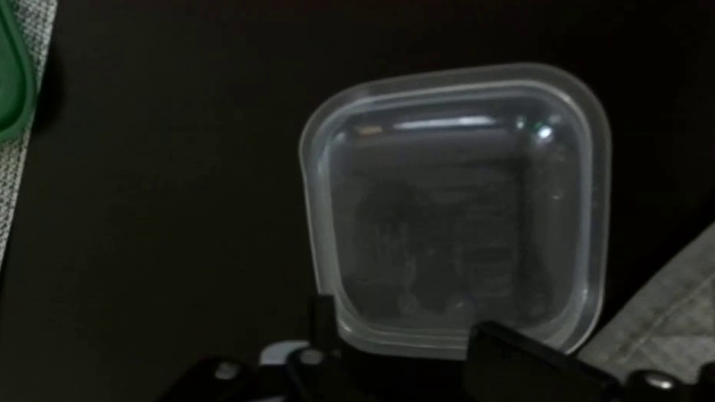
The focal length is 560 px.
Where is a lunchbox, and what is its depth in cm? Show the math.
Position in the image: (455, 210)
Edges: (308, 224), (609, 203)
Apparent size = √((609 - 308)² + (224 - 203)²) = 302 px
Real size ≈ 9.5 cm
Distance = focal length · real size / apparent size = 560 · 9.5 / 302 = 17.6 cm
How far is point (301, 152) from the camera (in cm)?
19.3
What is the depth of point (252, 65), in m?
0.190
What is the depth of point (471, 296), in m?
0.190
